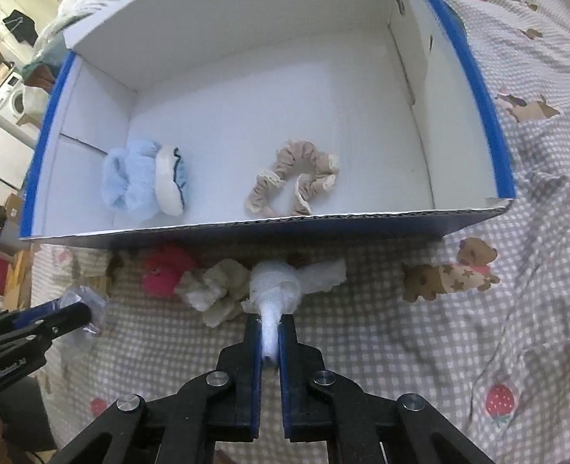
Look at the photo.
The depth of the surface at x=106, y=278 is 258mm.
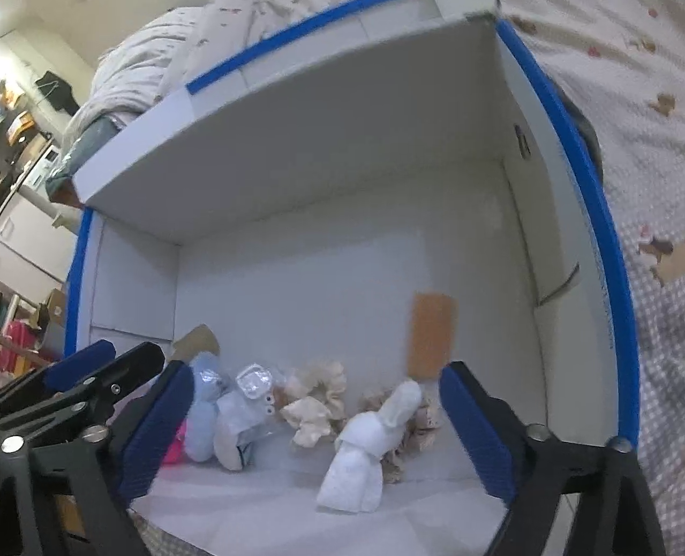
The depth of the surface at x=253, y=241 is 290mm.
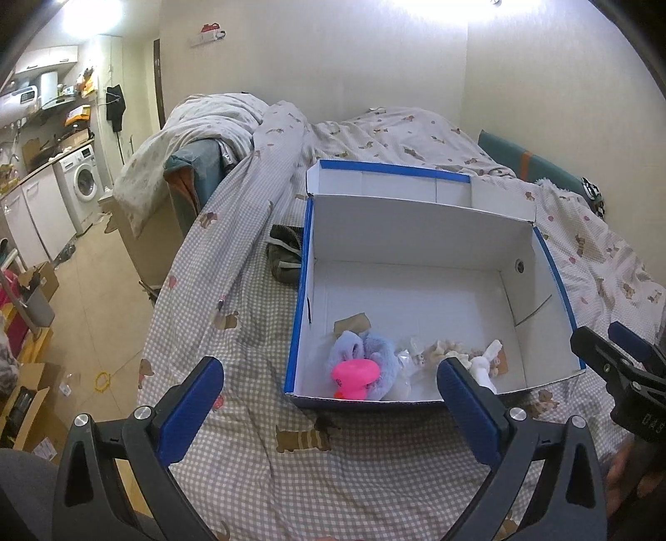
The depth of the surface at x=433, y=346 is 310mm.
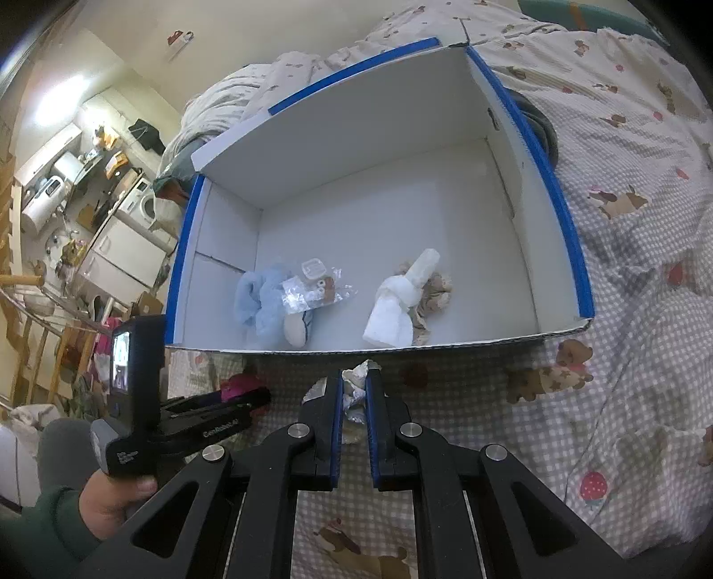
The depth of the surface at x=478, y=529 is 51mm.
